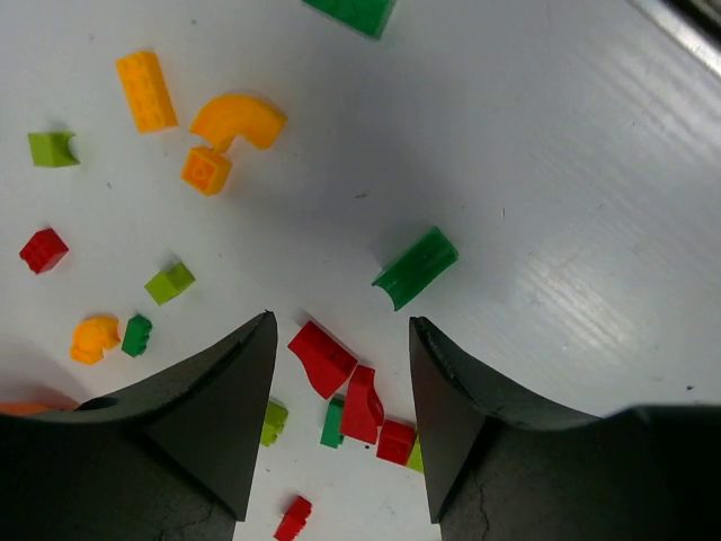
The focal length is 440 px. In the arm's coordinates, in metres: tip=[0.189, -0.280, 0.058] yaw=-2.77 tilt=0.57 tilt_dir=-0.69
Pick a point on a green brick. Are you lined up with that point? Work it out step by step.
Green brick: pixel (139, 327)
Going straight down, the gripper lands at: (378, 275)
Gap right in the picture ≈ -0.139 m
Gap up in the picture ≈ -0.051 m
Picture right, in the arm's axes = (cos(yaw), sin(yaw)) = (cos(-2.77), sin(-2.77)) = (-0.932, -0.363)
Picture up, in the arm's axes = (-sin(yaw), cos(yaw)) = (0.363, -0.932)
Move = gap right × picture right + gap up × picture up = -0.139 × (-0.932, -0.363) + (-0.051) × (0.363, -0.932) = (0.111, 0.098) m
Target = tip + move = (0.189, -0.280) + (0.111, 0.098) = (0.300, -0.182) m
Distance to move = √(0.111² + 0.098²) = 0.148 m
Lined up (within 0.02 m)? 0.148 ≥ 0.02, so no
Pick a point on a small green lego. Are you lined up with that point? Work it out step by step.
Small green lego: pixel (51, 145)
Going straight down, the gripper lands at: (378, 275)
Gap right in the picture ≈ -0.165 m
Gap up in the picture ≈ 0.048 m
Picture right, in the arm's axes = (cos(yaw), sin(yaw)) = (cos(-2.77), sin(-2.77)) = (-0.932, -0.363)
Picture up, in the arm's axes = (-sin(yaw), cos(yaw)) = (0.363, -0.932)
Move = gap right × picture right + gap up × picture up = -0.165 × (-0.932, -0.363) + 0.048 × (0.363, -0.932) = (0.171, 0.015) m
Target = tip + move = (0.189, -0.280) + (0.171, 0.015) = (0.360, -0.265) m
Distance to move = √(0.171² + 0.015²) = 0.172 m
Lined up (within 0.02 m)? 0.172 ≥ 0.02, so no
